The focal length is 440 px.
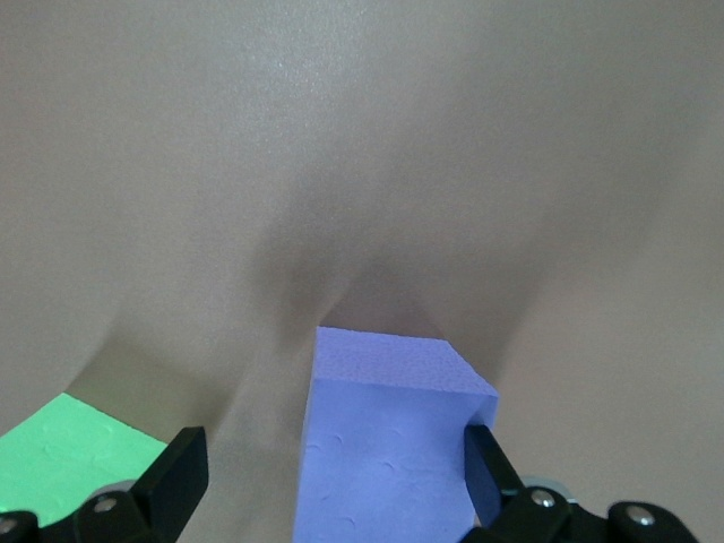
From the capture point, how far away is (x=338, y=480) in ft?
0.46

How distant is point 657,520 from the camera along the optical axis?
9.3 cm

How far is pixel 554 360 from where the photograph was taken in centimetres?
20.2

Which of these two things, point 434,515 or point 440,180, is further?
point 440,180

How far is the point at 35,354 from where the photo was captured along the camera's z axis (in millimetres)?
188

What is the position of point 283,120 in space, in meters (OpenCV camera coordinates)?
(-0.033, -0.063, 0.179)

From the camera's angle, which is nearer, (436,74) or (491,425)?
(491,425)

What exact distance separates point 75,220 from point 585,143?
0.22 m

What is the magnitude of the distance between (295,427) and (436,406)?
87 millimetres

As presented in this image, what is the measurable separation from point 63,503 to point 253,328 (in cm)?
8.8

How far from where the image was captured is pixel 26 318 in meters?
0.19

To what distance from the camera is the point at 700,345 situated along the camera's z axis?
0.670 ft

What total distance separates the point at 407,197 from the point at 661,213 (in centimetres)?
11.4

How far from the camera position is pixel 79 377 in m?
0.19

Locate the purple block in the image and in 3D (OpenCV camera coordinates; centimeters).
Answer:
[385,441], at (0.6, 5.3, 13.8)

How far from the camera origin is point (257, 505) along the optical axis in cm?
20.5

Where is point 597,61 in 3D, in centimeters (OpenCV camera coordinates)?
(9.8, -8.9, 18.2)
